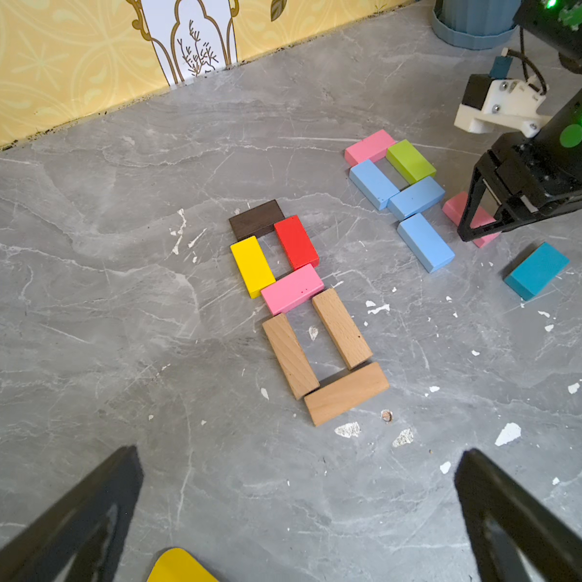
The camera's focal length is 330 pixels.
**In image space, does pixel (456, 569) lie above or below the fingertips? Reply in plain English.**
In the photo, pixel (456, 569) is below the fingertips.

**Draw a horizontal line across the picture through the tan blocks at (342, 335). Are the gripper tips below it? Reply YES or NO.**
YES.

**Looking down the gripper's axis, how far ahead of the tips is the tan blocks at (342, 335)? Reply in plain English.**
Counting only the direction the gripper points, the tan blocks at (342, 335) is ahead of the jaw tips by 192 mm.

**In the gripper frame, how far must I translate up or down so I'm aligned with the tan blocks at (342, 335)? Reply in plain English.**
In the gripper frame, the vertical correction needed to align with the tan blocks at (342, 335) is 95 mm down.

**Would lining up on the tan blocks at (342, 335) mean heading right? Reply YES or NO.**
YES.

